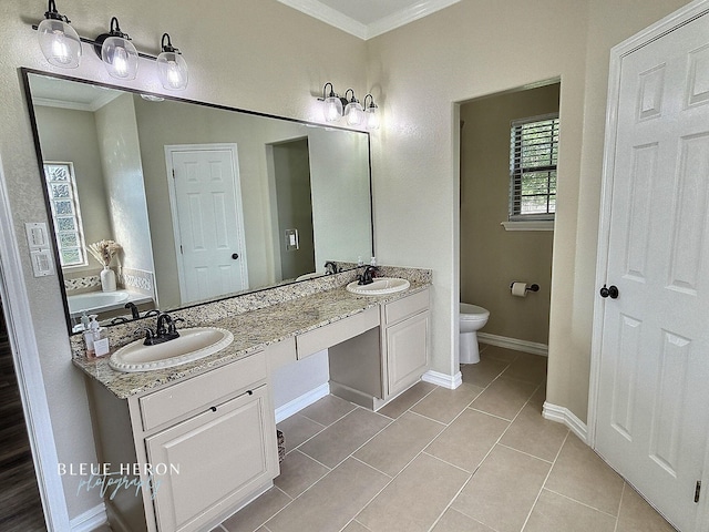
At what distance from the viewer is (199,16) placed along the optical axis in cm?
196

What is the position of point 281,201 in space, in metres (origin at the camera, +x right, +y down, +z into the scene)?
(-0.47, -0.42, 2.50)

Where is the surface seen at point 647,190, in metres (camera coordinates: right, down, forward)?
(1.29, -0.33, 1.69)

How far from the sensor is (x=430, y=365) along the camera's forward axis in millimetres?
2961

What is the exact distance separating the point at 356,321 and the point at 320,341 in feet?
0.93

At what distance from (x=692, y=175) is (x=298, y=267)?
205 cm

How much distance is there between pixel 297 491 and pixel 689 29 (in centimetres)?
260

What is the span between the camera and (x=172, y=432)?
1438 mm

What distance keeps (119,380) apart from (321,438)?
4.41 ft

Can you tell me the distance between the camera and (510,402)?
8.74ft

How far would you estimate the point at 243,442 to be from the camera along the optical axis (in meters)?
1.68

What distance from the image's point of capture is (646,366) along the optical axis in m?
1.75

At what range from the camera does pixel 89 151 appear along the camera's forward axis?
1.71m

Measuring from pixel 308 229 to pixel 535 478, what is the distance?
195 cm

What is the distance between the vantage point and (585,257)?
212 cm

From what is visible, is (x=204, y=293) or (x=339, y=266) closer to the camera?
(x=204, y=293)

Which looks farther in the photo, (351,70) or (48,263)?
(351,70)

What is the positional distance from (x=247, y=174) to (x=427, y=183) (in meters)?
1.25

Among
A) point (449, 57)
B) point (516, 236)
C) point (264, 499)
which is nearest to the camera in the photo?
point (264, 499)

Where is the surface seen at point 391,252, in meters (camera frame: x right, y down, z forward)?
(0.29, -0.11, 3.05)

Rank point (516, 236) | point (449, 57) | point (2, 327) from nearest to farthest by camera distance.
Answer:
point (449, 57) → point (516, 236) → point (2, 327)

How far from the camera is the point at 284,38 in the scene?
2363 millimetres

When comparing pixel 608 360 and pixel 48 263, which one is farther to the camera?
pixel 608 360
